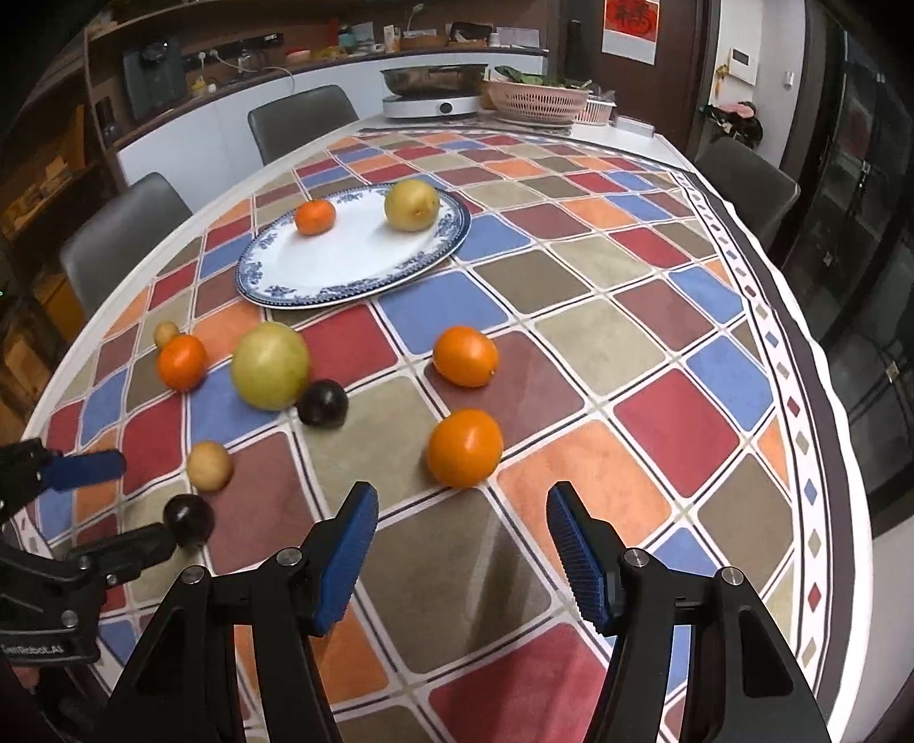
If a card slides sideways across the lens and the orange at column 464, row 447 is still visible after the dark fruit at column 321, row 406 is hidden, which side did the card come from, right or left?
Answer:
left
If the dark fruit at column 321, row 406 stays put and the orange at column 464, row 447 is nudged so they touch, which way is the orange at column 464, row 447 nudged, right or left, as the camera sees it?
Answer:
left
Which side of the plate at column 287, row 269 do I nudge, right or left, so it ends up closer to the middle of the image?
Answer:
left
Which side of the image centre is crowded by the plate at column 287, row 269, left or right?
Answer:
left
